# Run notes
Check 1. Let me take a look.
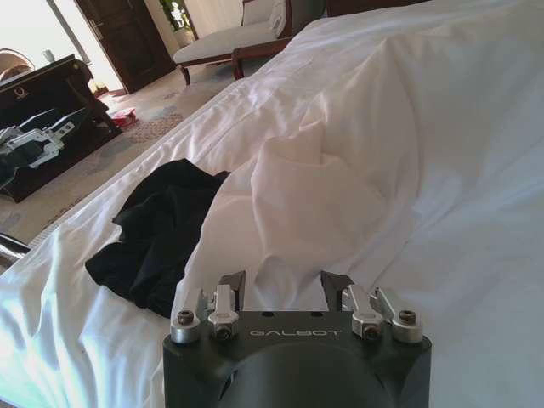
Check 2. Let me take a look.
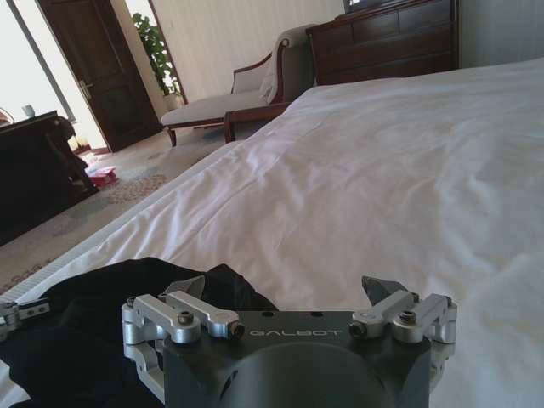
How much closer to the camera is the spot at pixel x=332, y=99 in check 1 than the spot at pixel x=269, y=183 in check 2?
17.2 inches
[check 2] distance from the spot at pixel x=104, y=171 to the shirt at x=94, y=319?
140.2 inches
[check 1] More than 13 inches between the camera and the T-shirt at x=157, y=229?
yes
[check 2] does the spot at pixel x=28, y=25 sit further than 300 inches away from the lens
no
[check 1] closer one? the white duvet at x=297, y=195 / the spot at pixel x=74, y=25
the white duvet at x=297, y=195
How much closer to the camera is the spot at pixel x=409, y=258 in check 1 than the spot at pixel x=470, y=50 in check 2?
94.6 inches
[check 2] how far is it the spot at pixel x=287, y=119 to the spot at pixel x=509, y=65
31.3 inches
